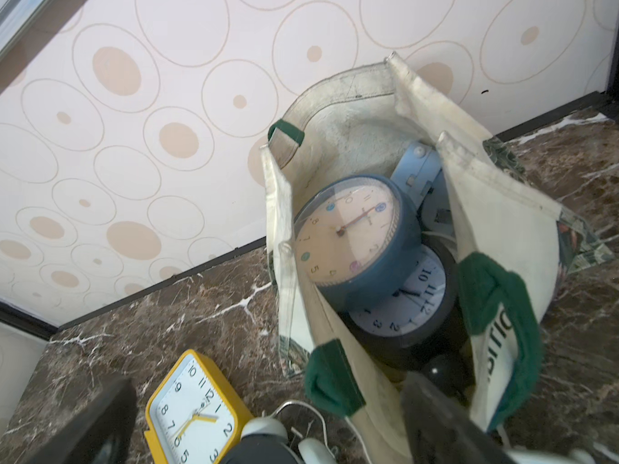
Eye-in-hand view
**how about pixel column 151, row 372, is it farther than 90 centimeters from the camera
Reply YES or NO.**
NO

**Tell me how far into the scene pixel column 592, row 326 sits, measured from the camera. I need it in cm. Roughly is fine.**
Close to 29 centimeters.

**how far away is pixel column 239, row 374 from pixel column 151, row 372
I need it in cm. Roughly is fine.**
It's about 18 centimeters.

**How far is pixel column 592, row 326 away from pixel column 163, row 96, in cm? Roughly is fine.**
Best guess: 50 centimeters.

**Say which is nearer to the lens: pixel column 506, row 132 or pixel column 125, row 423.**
Looks like pixel column 125, row 423.

